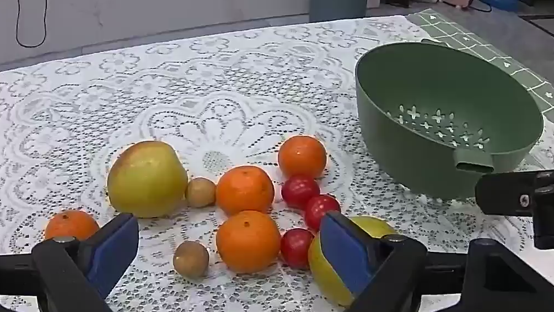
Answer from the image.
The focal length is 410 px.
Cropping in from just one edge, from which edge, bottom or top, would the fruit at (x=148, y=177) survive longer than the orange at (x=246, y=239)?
Bottom
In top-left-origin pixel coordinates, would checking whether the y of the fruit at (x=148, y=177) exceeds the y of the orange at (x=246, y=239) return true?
No
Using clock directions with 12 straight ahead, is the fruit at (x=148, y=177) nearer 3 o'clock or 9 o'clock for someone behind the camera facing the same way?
9 o'clock
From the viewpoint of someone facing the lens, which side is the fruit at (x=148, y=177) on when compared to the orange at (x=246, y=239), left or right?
Right
